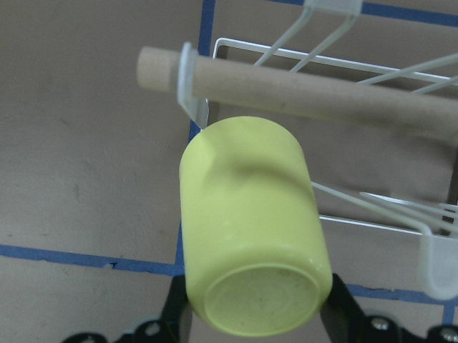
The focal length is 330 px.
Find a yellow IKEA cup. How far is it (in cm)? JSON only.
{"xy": [258, 268], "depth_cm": 12.0}
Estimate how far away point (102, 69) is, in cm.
27.4
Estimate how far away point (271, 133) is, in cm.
16.5
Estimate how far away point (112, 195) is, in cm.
27.9
